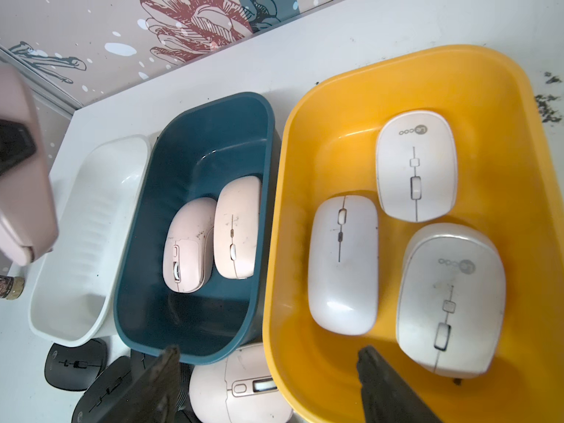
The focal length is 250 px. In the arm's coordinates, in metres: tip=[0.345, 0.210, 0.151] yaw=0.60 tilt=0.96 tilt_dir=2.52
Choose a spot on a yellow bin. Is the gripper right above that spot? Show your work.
Yellow bin: pixel (548, 267)
Going straight down, the gripper lands at: (341, 347)
Offset right in the image ≈ 0.121 m
Offset up in the image ≈ 0.039 m
Image right, in the arm's axes = (cos(yaw), sin(yaw)) = (cos(0.60), sin(0.60)) = (0.825, 0.565)
Image up, in the arm's axes = (-sin(yaw), cos(yaw)) = (-0.565, 0.825)
Move = offset right × image right + offset up × image up = 0.121 × (0.825, 0.565) + 0.039 × (-0.565, 0.825) = (0.078, 0.101) m
New position = tip + move = (0.345, 0.210) + (0.078, 0.101) = (0.423, 0.311) m
Length of the move = √(0.078² + 0.101²) = 0.128 m
Lined up (within 0.02 m)? 0.128 ≥ 0.02, so no
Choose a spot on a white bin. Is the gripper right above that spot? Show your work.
White bin: pixel (70, 267)
Going straight down, the gripper lands at: (341, 347)
Offset right in the image ≈ -0.367 m
Offset up in the image ≈ 0.089 m
Image right, in the arm's axes = (cos(yaw), sin(yaw)) = (cos(0.60), sin(0.60)) = (0.825, 0.565)
Image up, in the arm's axes = (-sin(yaw), cos(yaw)) = (-0.565, 0.825)
Move = offset right × image right + offset up × image up = -0.367 × (0.825, 0.565) + 0.089 × (-0.565, 0.825) = (-0.353, -0.134) m
New position = tip + move = (0.345, 0.210) + (-0.353, -0.134) = (-0.008, 0.076) m
Length of the move = √((-0.353)² + (-0.134)²) = 0.378 m
Lined up (within 0.02 m)? 0.378 ≥ 0.02, so no
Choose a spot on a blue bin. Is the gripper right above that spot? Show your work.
Blue bin: pixel (186, 324)
Going straight down, the gripper lands at: (341, 347)
Offset right in the image ≈ -0.168 m
Offset up in the image ≈ 0.017 m
Image right, in the arm's axes = (cos(yaw), sin(yaw)) = (cos(0.60), sin(0.60)) = (0.825, 0.565)
Image up, in the arm's axes = (-sin(yaw), cos(yaw)) = (-0.565, 0.825)
Move = offset right × image right + offset up × image up = -0.168 × (0.825, 0.565) + 0.017 × (-0.565, 0.825) = (-0.148, -0.081) m
New position = tip + move = (0.345, 0.210) + (-0.148, -0.081) = (0.197, 0.129) m
Length of the move = √((-0.148)² + (-0.081)²) = 0.169 m
Lined up (within 0.02 m)? 0.169 ≥ 0.02, so no
